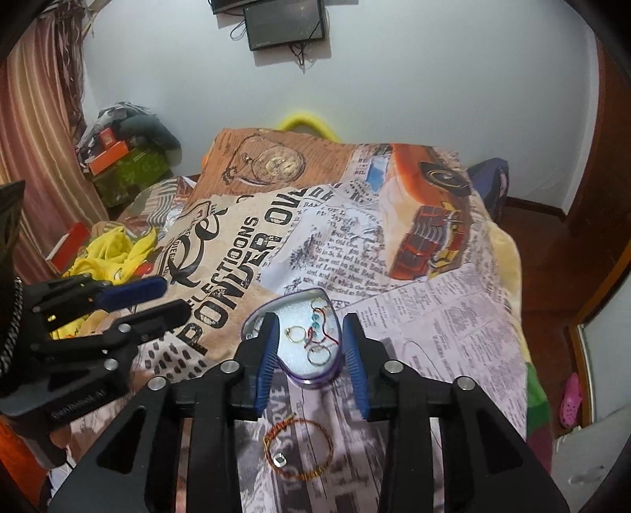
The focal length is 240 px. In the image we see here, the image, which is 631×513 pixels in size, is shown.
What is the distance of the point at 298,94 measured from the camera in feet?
3.646

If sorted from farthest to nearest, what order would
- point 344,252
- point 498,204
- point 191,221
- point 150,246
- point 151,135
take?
point 151,135
point 498,204
point 150,246
point 191,221
point 344,252

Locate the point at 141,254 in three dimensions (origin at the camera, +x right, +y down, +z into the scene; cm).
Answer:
(-41.8, -1.6, 51.0)

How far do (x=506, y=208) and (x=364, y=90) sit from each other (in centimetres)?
125.0

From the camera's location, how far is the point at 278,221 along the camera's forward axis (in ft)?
1.145

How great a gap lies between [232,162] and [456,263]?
0.568 metres

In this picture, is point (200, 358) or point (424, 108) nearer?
point (200, 358)

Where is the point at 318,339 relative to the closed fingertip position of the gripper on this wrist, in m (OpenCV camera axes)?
(0.009, 0.040, 0.099)

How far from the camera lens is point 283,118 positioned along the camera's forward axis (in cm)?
123.0

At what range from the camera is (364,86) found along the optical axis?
3.333 feet

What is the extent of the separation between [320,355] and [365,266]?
0.131 meters

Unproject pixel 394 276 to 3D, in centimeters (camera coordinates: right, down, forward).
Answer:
(10.9, 1.9, 29.5)

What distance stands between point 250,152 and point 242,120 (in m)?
0.928

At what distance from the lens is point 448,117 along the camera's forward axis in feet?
3.337

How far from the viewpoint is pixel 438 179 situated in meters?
0.516

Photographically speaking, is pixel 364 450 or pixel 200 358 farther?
pixel 200 358

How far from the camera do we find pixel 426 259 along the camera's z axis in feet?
1.017

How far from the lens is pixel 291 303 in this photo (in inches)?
10.36

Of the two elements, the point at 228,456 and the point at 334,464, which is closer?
the point at 228,456

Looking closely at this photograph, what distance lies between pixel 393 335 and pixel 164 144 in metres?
1.751

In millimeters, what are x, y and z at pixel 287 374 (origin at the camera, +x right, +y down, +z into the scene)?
(-21, 115, 228)

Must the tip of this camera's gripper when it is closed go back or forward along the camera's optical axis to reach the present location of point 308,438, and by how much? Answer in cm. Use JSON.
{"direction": "forward", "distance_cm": 4.3}

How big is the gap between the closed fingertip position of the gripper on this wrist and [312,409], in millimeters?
119

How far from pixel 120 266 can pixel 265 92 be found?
1.174 meters

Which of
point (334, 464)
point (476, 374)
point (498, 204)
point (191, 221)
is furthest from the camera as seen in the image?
point (498, 204)

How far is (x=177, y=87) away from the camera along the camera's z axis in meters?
1.095

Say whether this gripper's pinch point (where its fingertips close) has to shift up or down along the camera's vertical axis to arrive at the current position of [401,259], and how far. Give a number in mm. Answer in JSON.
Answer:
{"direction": "up", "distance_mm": 39}
